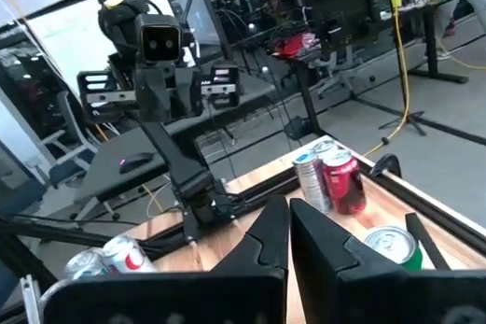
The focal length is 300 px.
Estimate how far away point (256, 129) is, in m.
3.55
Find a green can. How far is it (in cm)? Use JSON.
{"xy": [389, 239], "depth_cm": 31.3}
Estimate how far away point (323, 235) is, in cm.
7.4
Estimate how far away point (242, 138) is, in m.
3.48
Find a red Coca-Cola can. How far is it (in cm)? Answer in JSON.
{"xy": [340, 163], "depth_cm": 55.2}
